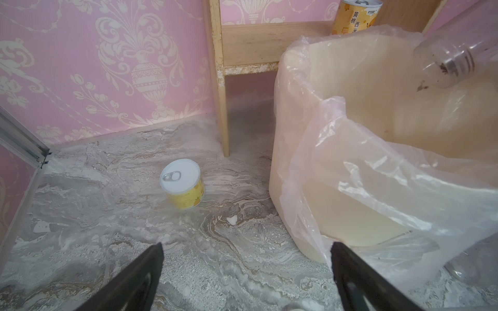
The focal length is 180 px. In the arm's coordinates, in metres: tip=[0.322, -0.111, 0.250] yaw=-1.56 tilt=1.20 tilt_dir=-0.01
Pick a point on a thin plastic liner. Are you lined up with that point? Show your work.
Thin plastic liner: pixel (351, 143)
Going straight down, the gripper lands at: (240, 296)
Offset right in the picture: about 0.068 m
Offset up in the picture: about 0.053 m
Picture right, in the arm's axes = (cos(yaw), sin(yaw)) = (cos(-1.56), sin(-1.56)) = (0.011, -1.000)
Picture up, in the arm's axes = (-sin(yaw), cos(yaw)) = (1.000, 0.011)
Move = offset right * picture right + offset up * picture up = 0.068 * (0.011, -1.000) + 0.053 * (1.000, 0.011) = (0.054, -0.067) m
New position = tip + move = (0.322, -0.111) + (0.054, -0.067) = (0.376, -0.178) m
Distance to move = sqrt(0.054^2 + (-0.067)^2) = 0.086 m
Lined up (within 0.02 m)? 0.086 >= 0.02, so no
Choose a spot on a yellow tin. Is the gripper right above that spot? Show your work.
Yellow tin: pixel (180, 180)
Going straight down, the gripper lands at: (240, 296)
Offset right in the picture: about -0.115 m
Offset up in the picture: about 0.157 m
Picture right, in the arm's axes = (cos(yaw), sin(yaw)) = (cos(-1.56), sin(-1.56)) = (0.011, -1.000)
Picture up, in the arm's axes = (-sin(yaw), cos(yaw)) = (1.000, 0.011)
Move = offset right * picture right + offset up * picture up = -0.115 * (0.011, -1.000) + 0.157 * (1.000, 0.011) = (0.156, 0.117) m
New position = tip + move = (0.322, -0.111) + (0.156, 0.117) = (0.478, 0.006) m
Distance to move = sqrt(0.156^2 + 0.117^2) = 0.195 m
Lined up (within 0.02 m)? 0.195 >= 0.02, so no
